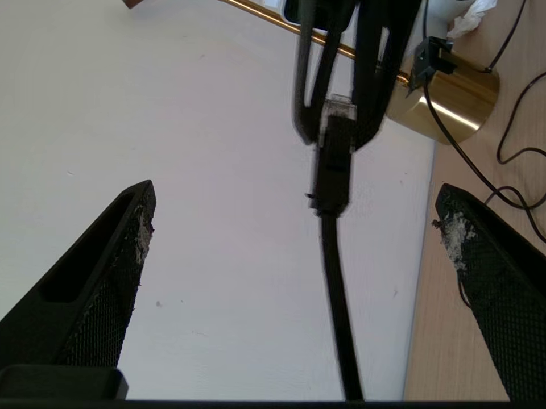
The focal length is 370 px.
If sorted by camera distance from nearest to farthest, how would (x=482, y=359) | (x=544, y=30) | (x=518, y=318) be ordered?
1. (x=518, y=318)
2. (x=482, y=359)
3. (x=544, y=30)

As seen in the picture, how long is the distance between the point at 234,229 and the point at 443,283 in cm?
27.9

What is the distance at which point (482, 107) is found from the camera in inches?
19.85

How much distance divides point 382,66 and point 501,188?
38.8cm

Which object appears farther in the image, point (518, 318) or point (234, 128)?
point (234, 128)

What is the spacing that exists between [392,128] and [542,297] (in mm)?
554

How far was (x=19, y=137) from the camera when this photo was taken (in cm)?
42.5

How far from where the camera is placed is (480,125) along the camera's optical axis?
51.3cm

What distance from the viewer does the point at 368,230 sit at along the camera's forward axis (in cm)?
52.4

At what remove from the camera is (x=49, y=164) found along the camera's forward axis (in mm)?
426

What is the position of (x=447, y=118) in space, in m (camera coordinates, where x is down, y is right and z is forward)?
(-0.118, 0.241, 0.512)

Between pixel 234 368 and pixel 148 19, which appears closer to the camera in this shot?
pixel 234 368

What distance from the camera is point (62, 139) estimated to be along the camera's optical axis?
43.9 centimetres

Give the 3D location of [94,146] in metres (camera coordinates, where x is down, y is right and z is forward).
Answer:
(-0.071, -0.218, 0.448)

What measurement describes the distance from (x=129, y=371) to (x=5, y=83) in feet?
1.209

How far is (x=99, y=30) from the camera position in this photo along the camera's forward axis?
49.4 cm

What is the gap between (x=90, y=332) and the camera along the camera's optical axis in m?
0.072
